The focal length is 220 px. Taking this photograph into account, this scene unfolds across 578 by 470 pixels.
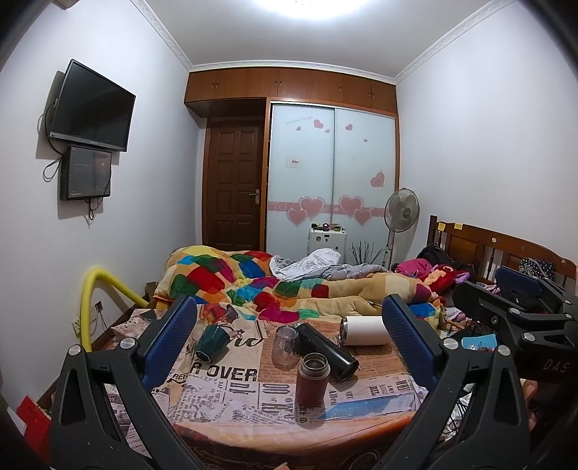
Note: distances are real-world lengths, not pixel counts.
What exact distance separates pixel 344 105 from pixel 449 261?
1960mm

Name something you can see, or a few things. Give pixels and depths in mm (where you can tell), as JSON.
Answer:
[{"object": "clear cup", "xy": [285, 345]}, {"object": "green cup", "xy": [212, 342], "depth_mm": 473}, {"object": "desk", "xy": [224, 394], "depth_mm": 369}]

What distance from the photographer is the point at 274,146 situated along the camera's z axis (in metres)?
2.296

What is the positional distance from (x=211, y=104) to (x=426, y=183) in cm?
255.9

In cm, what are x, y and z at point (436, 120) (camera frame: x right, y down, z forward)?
(132.3, -100.4, 148.3)

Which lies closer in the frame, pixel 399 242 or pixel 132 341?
pixel 132 341

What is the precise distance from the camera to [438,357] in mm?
63

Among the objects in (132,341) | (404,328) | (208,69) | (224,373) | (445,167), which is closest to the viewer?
(132,341)

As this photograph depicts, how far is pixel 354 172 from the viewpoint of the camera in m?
2.350

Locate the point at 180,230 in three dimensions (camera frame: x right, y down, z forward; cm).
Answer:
(-133.3, -2.4, 249.6)

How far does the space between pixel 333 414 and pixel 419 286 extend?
2.537 ft

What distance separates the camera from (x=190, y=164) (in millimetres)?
2653

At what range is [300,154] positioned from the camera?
2.318 metres

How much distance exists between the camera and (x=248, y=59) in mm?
1981

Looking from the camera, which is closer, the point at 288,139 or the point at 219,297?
the point at 219,297

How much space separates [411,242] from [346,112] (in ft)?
5.263

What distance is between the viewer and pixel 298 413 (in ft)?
1.096

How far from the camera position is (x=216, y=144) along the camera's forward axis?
9.304 ft
